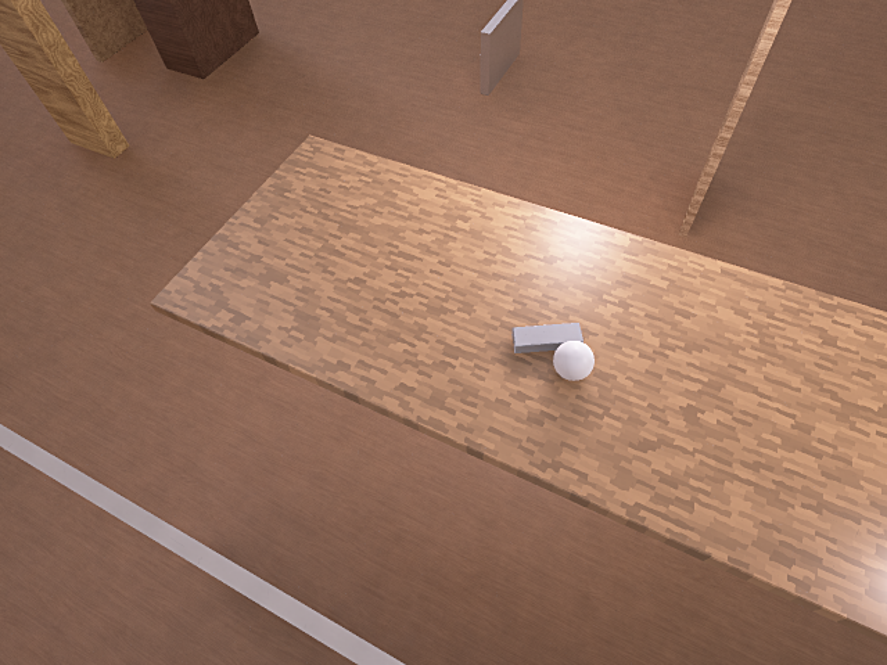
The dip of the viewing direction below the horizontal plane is 56 degrees.
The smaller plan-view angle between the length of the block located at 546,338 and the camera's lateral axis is 3 degrees.
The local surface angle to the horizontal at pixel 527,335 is 0 degrees.
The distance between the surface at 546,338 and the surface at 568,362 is 8.0 centimeters.
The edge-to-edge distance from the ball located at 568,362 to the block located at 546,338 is 1.0 centimeters.
